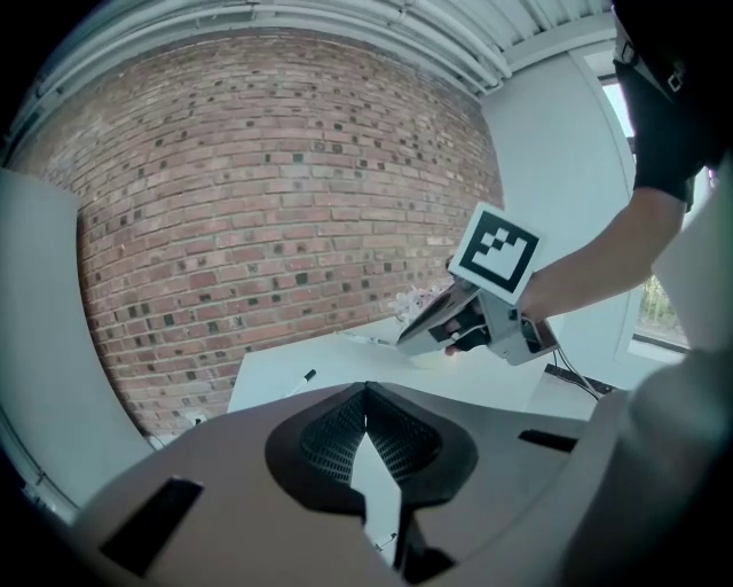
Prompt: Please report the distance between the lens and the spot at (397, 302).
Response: 414 millimeters or so.

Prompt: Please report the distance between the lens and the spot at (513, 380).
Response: 307 millimeters or so.

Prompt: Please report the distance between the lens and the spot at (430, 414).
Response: 62 millimeters or so.

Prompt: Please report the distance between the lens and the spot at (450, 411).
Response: 62 millimeters or so.

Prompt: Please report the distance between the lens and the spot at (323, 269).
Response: 692 millimeters or so.

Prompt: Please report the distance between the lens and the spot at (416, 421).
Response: 60 millimeters or so.

